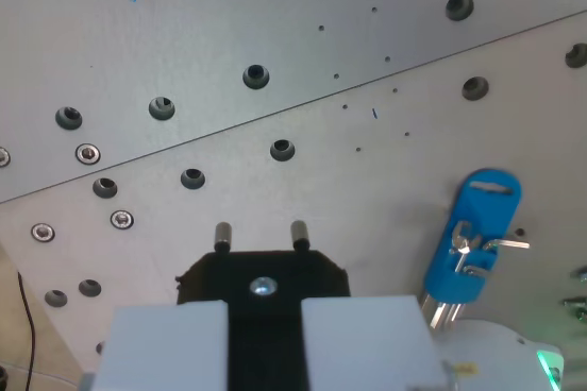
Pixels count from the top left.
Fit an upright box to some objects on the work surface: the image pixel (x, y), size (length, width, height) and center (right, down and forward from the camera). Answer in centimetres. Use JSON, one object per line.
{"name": "blue hex key holder", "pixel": [488, 199], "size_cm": [10.9, 4.6, 2.3], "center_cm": [13.5, 3.2, 51.1]}

